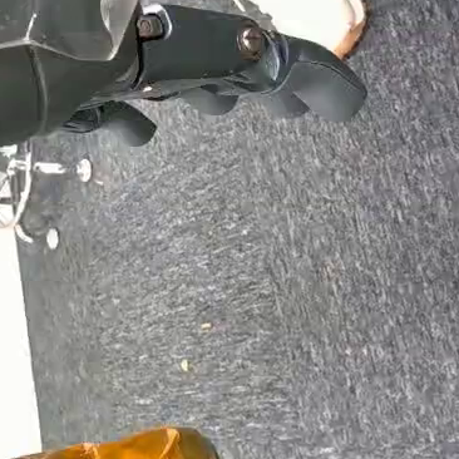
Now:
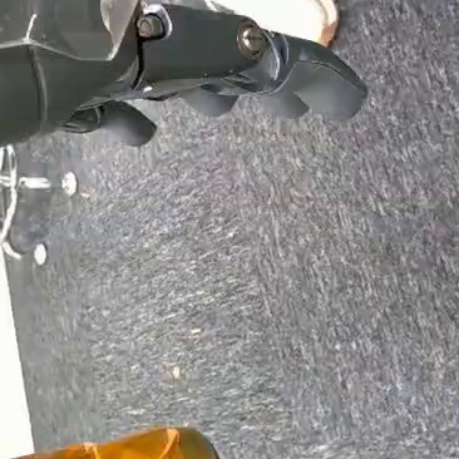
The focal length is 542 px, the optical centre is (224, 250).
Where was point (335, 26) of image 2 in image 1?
[362, 26]
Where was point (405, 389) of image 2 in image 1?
[415, 398]
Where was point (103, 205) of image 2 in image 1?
[117, 193]
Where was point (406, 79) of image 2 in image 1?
[433, 84]
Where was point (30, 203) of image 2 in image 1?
[44, 188]
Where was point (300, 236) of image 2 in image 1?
[315, 238]
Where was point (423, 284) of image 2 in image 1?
[438, 294]
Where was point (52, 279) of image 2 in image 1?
[63, 263]
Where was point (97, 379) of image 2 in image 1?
[105, 366]
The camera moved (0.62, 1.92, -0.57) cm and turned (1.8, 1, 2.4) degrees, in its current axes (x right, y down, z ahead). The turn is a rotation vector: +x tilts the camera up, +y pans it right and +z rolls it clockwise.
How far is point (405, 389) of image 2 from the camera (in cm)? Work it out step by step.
Same point in image 1: (415, 398)
Lens distortion: small
Without the rotation = (415, 398) rotated by (-1.8, -1, -2.4) degrees = (412, 408)
Parallax in y = 408 - 389 = 19 px
Pixels from centre = 408 - 250 = 158 px
Depth = (focal length * move down - pixels from centre * move ahead) / parallax = (542 * 1.92 - 158 * (-0.57)) / 19 = (1040.64 - (-90.06)) / 19 = 1130.7 / 19 = 59.5 cm
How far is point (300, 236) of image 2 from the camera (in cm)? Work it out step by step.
Same point in image 1: (315, 238)
Lens distortion: small
Without the rotation = (315, 238) rotated by (-1.8, -1, -2.4) degrees = (305, 251)
Parallax in y = 251 - 236 = 15 px
Pixels from centre = 251 - 250 = 1 px
Depth = (focal length * move down - pixels from centre * move ahead) / parallax = (542 * 1.92 - 1 * (-0.57)) / 15 = (1040.64 - (-0.57)) / 15 = 1041.21 / 15 = 69.4 cm
